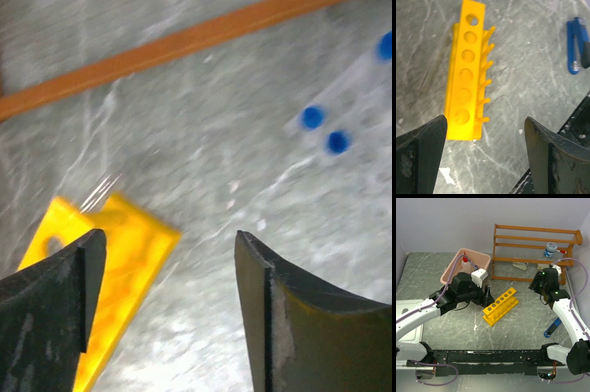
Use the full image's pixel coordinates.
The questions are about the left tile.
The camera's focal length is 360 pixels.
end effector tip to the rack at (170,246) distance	16.9 centimeters.
